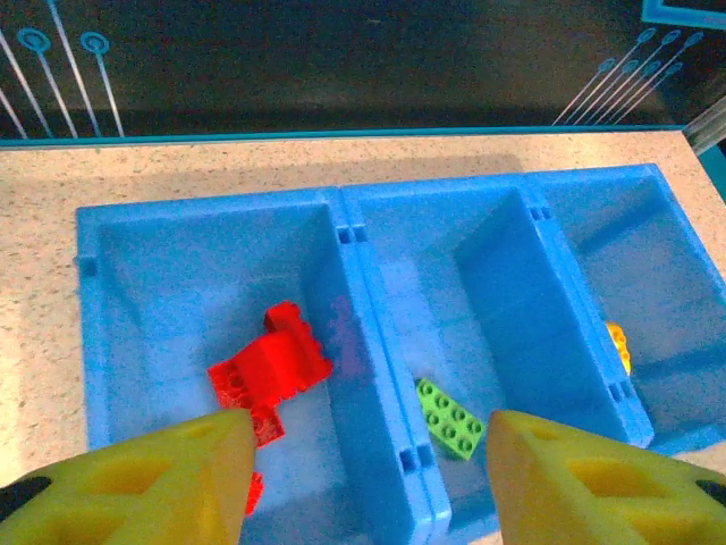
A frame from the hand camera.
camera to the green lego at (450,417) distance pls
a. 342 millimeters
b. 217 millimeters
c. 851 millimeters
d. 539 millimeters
a

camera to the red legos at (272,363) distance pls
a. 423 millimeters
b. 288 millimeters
b

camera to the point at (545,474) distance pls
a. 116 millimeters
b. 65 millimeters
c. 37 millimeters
b

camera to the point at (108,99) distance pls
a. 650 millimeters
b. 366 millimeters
b

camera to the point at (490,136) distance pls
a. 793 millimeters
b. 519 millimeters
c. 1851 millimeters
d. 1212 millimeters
b

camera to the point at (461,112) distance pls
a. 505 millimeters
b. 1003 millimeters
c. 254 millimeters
a

